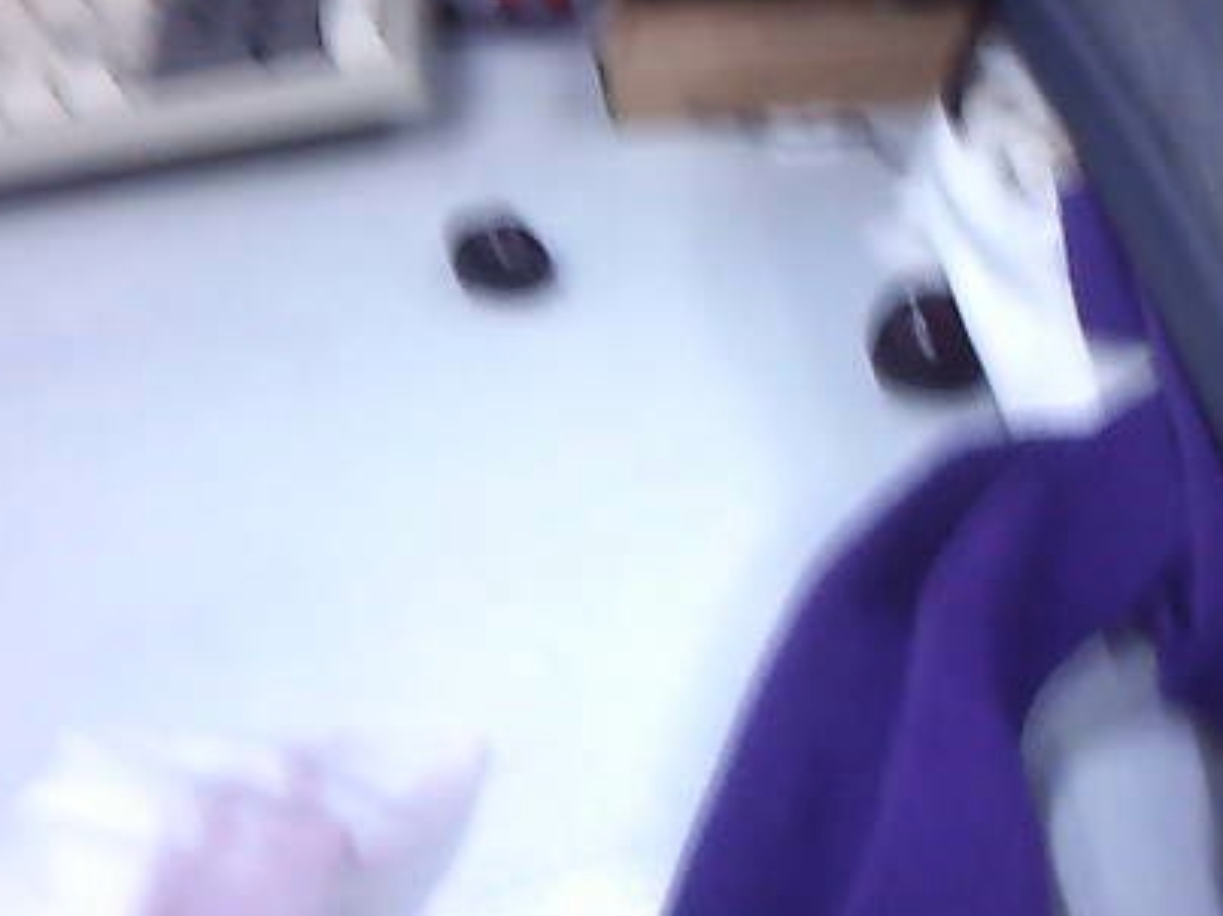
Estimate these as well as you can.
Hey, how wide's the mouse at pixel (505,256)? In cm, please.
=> It measures about 2.6 centimetres.
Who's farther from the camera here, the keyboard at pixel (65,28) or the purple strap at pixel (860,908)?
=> The keyboard is further away.
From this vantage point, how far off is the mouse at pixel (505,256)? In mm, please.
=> Roughly 380 millimetres from the viewpoint.
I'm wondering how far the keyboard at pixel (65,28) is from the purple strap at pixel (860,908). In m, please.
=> My estimate is 0.420 metres.
